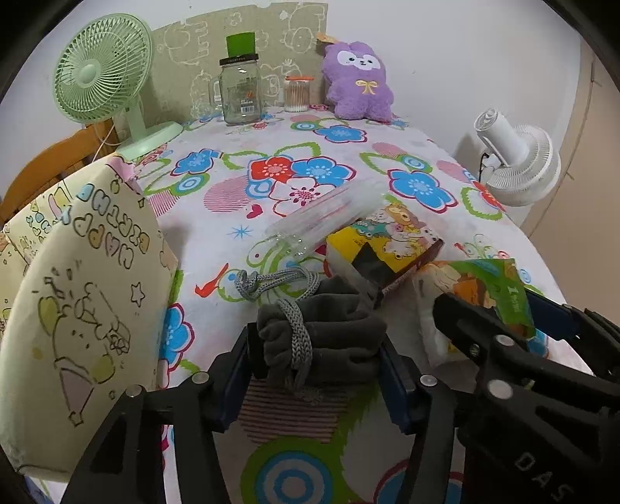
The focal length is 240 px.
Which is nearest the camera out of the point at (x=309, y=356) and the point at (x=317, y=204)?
The point at (x=309, y=356).

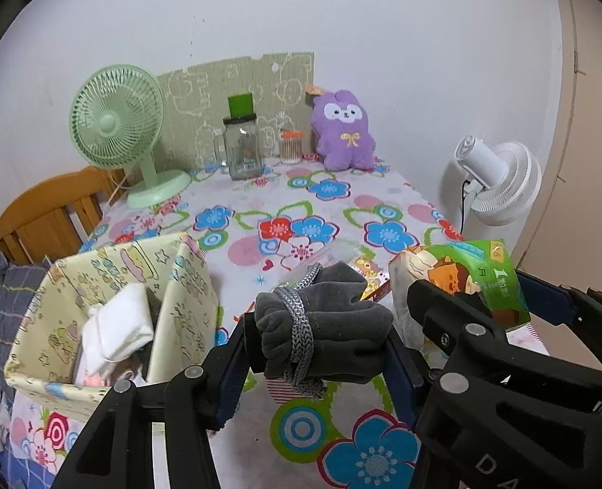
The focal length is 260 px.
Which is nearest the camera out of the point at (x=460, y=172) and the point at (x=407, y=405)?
The point at (x=407, y=405).

